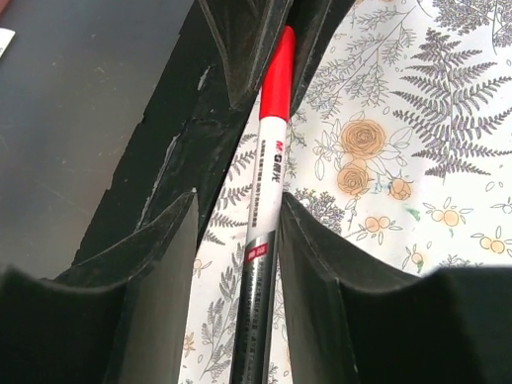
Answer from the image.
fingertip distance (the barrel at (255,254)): 3.4 cm
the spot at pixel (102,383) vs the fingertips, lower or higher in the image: lower
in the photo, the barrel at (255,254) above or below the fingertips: below
